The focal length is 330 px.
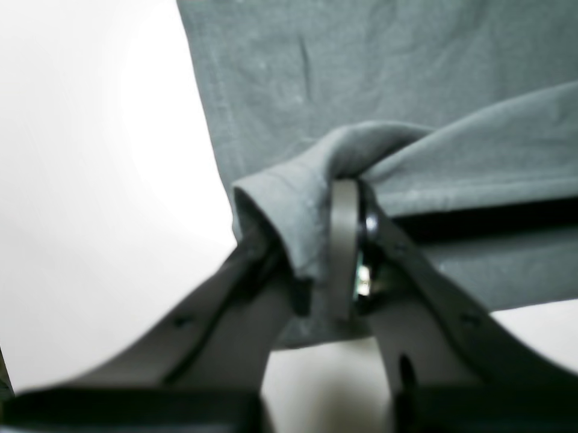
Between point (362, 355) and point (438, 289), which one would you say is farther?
point (362, 355)

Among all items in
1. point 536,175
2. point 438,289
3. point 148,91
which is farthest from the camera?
point 148,91

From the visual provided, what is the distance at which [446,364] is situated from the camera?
0.187ft

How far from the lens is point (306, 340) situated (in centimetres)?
18.8

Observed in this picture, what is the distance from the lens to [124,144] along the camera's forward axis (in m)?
0.220

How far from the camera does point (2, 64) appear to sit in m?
0.246

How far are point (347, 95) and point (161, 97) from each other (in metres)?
0.114

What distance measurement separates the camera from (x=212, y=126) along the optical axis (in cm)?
20.4

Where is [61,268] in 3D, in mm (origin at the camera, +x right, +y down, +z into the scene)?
(-149, 35, 236)

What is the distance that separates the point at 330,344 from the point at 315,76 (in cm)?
15.5

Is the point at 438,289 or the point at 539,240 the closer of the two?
the point at 438,289

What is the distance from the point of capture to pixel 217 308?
6.9 cm

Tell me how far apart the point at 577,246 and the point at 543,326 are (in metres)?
0.046

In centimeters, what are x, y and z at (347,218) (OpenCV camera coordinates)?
(1.8, 0.0, 9.7)

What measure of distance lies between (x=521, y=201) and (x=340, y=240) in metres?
0.109

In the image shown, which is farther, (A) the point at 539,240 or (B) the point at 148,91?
(B) the point at 148,91

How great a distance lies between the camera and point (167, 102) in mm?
211

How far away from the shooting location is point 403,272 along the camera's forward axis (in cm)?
7.7

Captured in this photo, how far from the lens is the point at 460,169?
5.76 inches

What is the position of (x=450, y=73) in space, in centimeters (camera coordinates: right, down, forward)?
(8.8, -7.8, 16.9)

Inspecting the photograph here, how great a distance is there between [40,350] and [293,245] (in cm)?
23.8

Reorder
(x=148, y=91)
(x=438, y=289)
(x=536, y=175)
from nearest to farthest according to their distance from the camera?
(x=438, y=289) → (x=536, y=175) → (x=148, y=91)
